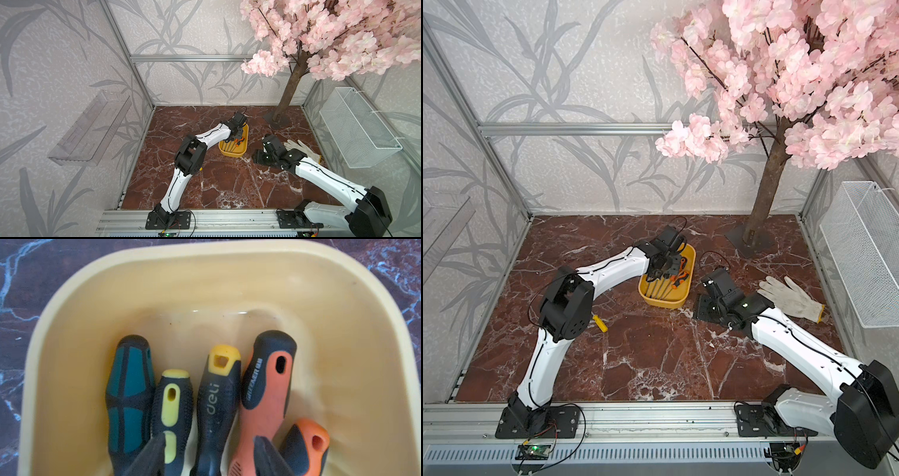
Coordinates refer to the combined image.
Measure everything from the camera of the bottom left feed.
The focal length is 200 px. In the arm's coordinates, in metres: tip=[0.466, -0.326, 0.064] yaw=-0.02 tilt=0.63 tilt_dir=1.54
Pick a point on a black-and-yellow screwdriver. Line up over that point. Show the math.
Black-and-yellow screwdriver: pixel (217, 404)
Spot straight below the gripper: (208, 431)
Gap right in the image ≈ 0.006 m
Gap up in the image ≈ 0.015 m
Image right, in the arm's axes = (cos(yaw), sin(yaw)) = (cos(-0.02), sin(-0.02)) = (1.000, -0.020)
Image up, in the arm's axes = (-sin(yaw), cos(yaw)) = (0.020, 1.000)
Move = gap right × image right + gap up × image up = 0.006 × (1.000, -0.020) + 0.015 × (0.020, 1.000) = (0.006, 0.015) m
Target = tip + move = (0.466, -0.326) + (0.006, 0.015) = (0.472, -0.311) m
Length of the move = √(0.006² + 0.015²) = 0.016 m
Lined up already (within 0.02 m)? 0.016 < 0.02, so yes
